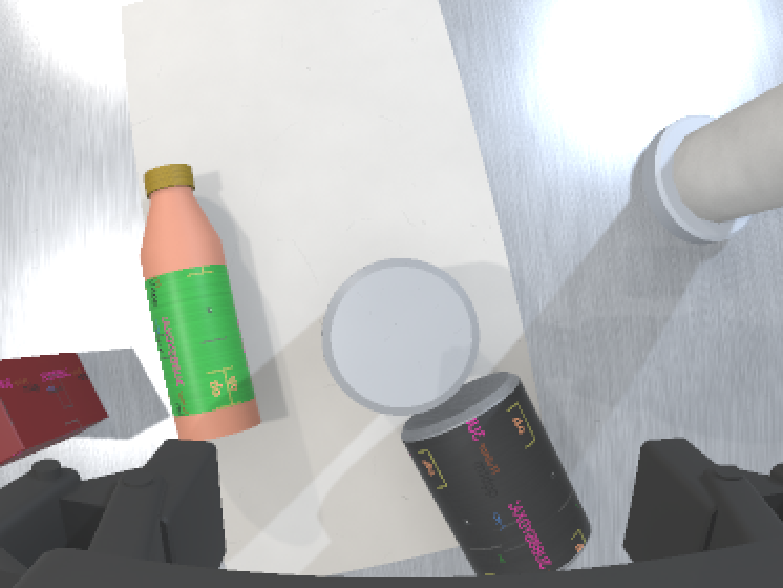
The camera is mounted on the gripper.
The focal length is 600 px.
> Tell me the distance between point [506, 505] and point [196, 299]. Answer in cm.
About 19.7 cm
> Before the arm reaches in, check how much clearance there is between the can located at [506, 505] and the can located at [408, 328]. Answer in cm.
About 1.8 cm
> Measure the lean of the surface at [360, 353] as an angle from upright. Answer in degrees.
About 90 degrees
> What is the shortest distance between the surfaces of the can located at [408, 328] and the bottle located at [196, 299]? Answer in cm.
About 5.0 cm
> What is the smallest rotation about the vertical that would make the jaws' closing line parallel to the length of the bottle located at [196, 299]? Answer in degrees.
About 76 degrees
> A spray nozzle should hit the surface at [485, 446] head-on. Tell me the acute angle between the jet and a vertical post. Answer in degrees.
About 1 degree
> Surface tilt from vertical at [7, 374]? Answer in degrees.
About 0 degrees
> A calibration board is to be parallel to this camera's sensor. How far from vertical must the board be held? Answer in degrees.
About 86 degrees
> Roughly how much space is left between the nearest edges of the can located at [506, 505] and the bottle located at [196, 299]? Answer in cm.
About 8.0 cm
